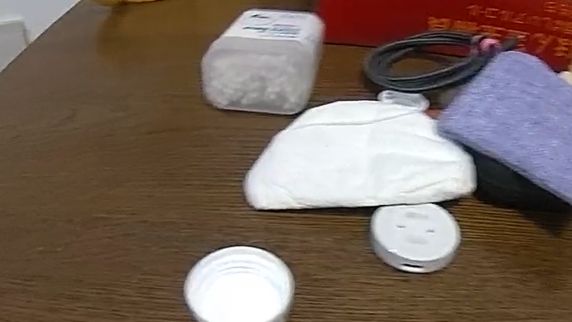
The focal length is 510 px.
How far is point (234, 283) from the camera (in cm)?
19.4
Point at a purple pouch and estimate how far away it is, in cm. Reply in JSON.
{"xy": [538, 134], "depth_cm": 24.1}
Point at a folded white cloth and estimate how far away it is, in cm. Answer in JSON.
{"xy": [357, 165], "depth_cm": 25.0}
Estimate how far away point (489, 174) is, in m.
0.25
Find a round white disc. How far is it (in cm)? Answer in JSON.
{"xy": [415, 238], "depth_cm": 22.7}
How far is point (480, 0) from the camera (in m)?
0.35
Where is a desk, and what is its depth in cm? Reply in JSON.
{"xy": [50, 171], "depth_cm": 26.2}
